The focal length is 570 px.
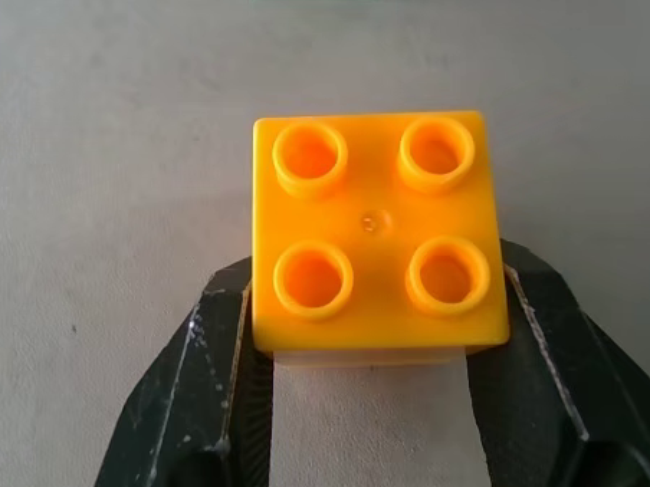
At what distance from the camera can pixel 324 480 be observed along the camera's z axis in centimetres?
10.1

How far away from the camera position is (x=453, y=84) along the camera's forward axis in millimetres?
129

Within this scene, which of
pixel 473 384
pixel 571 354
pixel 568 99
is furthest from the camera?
pixel 568 99

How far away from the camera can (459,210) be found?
7.8cm

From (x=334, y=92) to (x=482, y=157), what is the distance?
0.189 ft

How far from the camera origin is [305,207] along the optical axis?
79 mm

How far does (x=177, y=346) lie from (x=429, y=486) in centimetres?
5.5

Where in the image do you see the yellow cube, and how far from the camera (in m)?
[373,234], 0.077 m

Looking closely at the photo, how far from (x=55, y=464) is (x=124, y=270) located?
0.128 feet

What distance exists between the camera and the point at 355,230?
7.7 centimetres

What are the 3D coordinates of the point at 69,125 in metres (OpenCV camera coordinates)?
(-0.059, -0.027, 0.129)

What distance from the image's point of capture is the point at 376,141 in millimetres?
81

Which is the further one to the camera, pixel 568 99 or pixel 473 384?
pixel 568 99

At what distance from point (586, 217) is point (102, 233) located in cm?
9.9

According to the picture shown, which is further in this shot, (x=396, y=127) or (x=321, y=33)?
(x=321, y=33)

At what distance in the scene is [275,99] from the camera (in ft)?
0.424

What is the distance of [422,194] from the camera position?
0.259ft

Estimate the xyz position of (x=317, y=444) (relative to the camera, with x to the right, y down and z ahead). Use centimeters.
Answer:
(-0.1, 3.6, 10.2)
